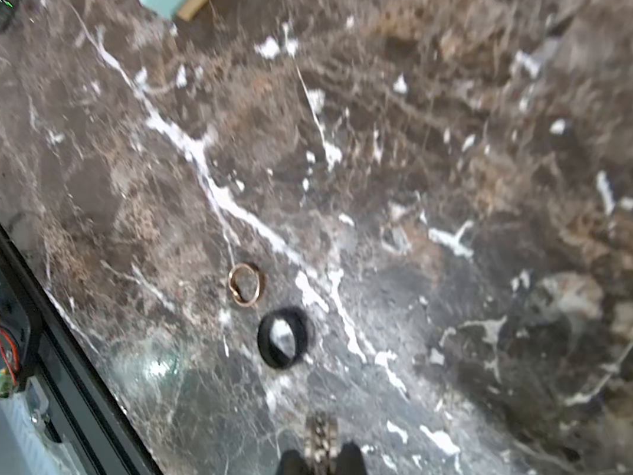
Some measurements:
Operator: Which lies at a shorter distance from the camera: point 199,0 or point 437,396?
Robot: The nearer one is point 437,396.
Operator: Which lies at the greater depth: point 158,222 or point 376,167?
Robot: It would be point 158,222.
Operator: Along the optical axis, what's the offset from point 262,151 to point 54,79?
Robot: Point 54,79 sits 12.6 cm further back.
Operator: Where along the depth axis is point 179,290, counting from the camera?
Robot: 21.4 cm.
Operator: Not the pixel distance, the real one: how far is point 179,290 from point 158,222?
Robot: ~3.9 cm
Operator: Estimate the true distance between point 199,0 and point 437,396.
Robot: Straight line: 19.6 cm.
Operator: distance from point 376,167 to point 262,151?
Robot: My estimate is 5.8 cm.
